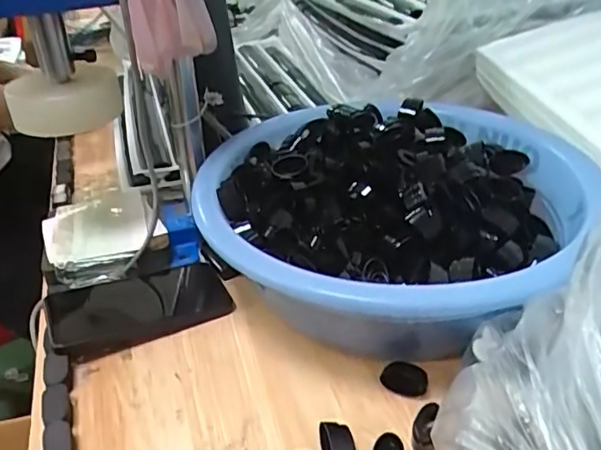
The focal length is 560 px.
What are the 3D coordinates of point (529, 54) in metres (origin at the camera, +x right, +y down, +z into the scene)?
(0.284, -0.212, 0.712)

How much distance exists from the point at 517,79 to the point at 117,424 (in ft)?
1.739

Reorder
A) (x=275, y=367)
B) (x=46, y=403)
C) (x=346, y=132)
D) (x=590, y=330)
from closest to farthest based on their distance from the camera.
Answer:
1. (x=590, y=330)
2. (x=46, y=403)
3. (x=275, y=367)
4. (x=346, y=132)

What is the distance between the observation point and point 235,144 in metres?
0.601

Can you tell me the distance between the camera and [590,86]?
24.53 inches

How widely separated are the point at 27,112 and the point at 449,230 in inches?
14.95

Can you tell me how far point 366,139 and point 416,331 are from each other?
9.90 inches

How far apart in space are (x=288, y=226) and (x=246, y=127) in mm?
184

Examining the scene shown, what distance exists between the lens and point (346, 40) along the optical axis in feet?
3.490

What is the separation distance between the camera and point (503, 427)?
26.7 centimetres

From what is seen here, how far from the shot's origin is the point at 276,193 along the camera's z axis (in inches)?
20.90

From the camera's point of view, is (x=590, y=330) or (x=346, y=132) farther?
(x=346, y=132)

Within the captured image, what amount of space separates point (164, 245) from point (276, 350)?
0.554 feet

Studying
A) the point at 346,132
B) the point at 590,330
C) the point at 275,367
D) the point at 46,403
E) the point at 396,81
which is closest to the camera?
the point at 590,330

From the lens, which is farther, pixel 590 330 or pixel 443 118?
pixel 443 118

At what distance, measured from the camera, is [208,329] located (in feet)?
1.642

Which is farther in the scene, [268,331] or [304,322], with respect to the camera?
[268,331]

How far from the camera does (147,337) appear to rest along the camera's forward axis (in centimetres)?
48.8

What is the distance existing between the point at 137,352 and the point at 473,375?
289 millimetres

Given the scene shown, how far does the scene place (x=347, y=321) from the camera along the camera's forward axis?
41.1cm

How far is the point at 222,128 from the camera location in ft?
2.039

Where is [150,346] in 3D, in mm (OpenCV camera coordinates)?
(-132, 107, 482)

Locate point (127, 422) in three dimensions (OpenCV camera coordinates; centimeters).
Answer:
(-13.0, 14.9, 41.1)
